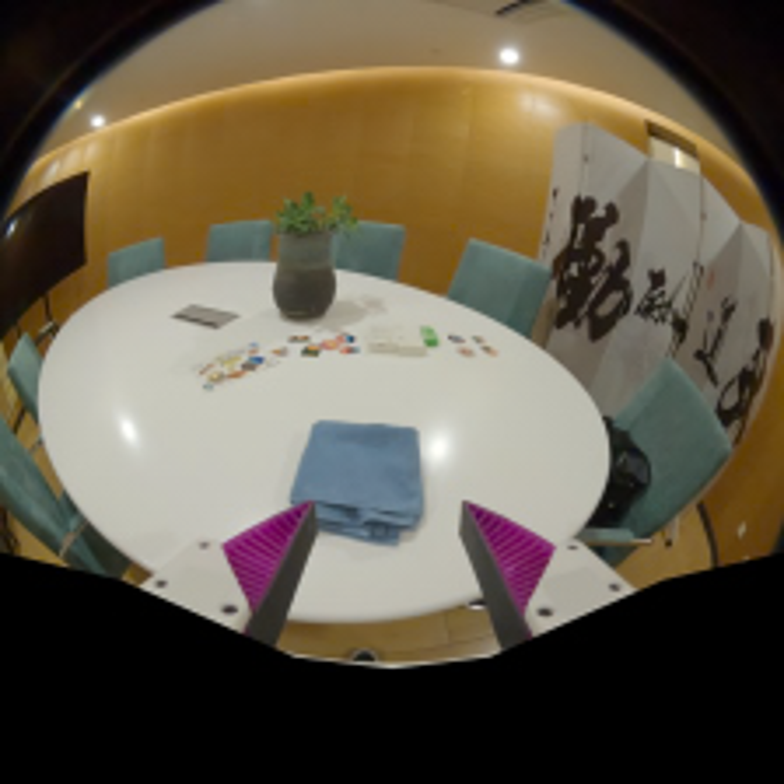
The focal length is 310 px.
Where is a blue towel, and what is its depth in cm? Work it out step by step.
Pixel: (362, 481)
Edge pixels: (298, 473), (423, 489)
Apparent size = √((423 - 298)² + (489 - 473)²) = 126 px
Actual size ≈ 18.8 cm
Depth = focal length · actual size / apparent size = 310 · 18.8 / 126 = 46.3 cm
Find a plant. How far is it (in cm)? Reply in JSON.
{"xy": [299, 218], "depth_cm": 70.5}
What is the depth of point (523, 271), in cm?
127.3
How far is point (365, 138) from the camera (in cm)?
217.6
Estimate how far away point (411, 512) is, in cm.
40.8
